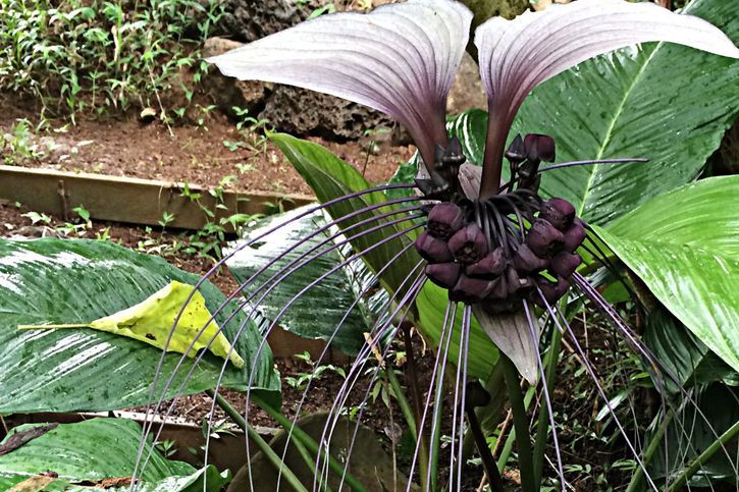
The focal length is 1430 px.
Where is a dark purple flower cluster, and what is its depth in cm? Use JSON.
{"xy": [504, 239], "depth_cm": 82.1}
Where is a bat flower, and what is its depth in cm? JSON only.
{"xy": [494, 187], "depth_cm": 85.8}
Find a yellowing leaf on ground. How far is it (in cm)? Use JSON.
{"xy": [162, 323], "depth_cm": 101.8}
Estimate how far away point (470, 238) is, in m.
0.796
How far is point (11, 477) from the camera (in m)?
1.042
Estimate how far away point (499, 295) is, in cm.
81.5
